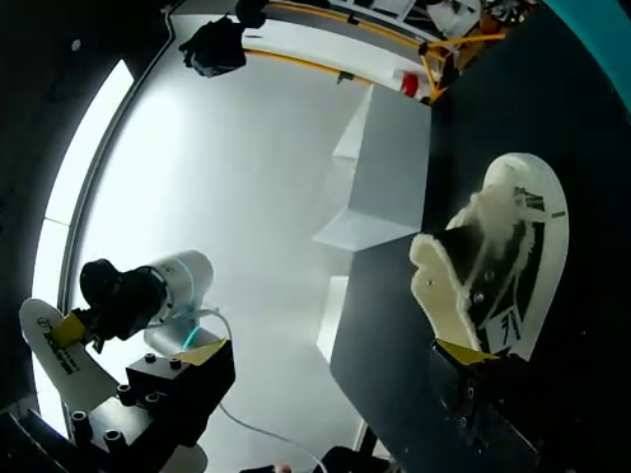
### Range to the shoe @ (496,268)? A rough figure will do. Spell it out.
seventeen centimetres

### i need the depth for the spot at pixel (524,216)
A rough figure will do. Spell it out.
seventeen centimetres

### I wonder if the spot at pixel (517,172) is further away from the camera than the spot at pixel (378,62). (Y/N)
N

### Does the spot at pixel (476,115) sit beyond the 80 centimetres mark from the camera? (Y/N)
N

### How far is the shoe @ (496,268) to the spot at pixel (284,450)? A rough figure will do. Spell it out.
two hundred four centimetres

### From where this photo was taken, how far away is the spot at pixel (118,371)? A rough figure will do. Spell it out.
one hundred thirty-three centimetres

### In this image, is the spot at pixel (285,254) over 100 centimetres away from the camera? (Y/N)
Y

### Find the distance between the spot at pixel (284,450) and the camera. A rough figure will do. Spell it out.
one hundred forty-eight centimetres

